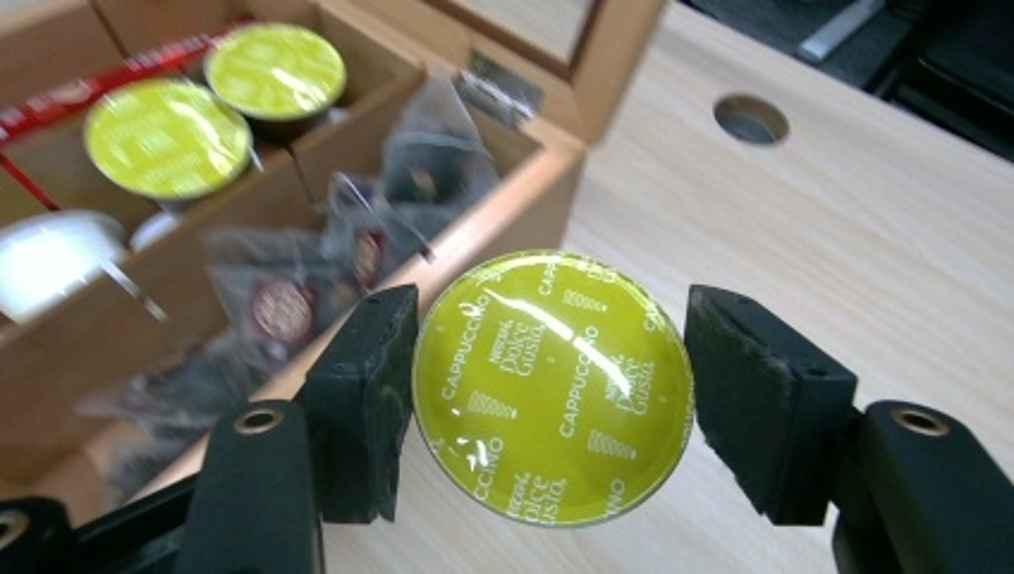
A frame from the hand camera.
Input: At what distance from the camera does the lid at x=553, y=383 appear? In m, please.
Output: Around 0.082 m
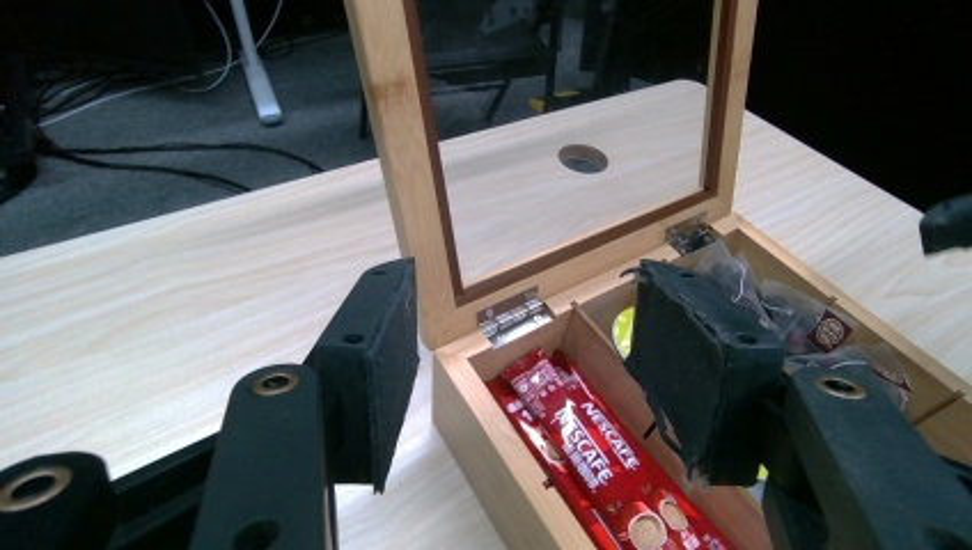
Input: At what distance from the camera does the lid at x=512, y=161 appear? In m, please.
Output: Around 0.235 m
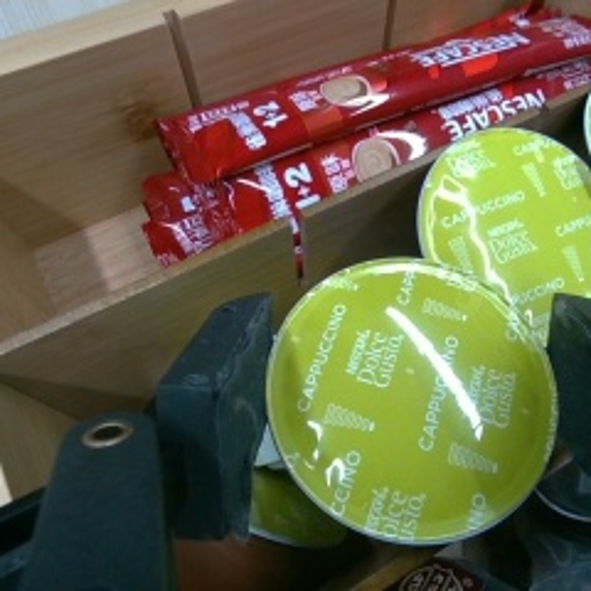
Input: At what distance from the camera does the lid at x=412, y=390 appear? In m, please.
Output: Around 0.095 m
